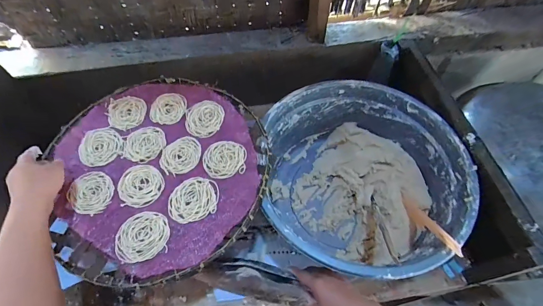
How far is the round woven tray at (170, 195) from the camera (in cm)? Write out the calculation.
Endpoints: (43, 156), (268, 156)
Physical size ≈ 38.9 cm
Size in pixels = 268 - 43 = 225 px
Focal length ≈ 290 px
Distance = focal length · physical size / size in pixels = 290 · 38.9 / 225 = 50.1 cm
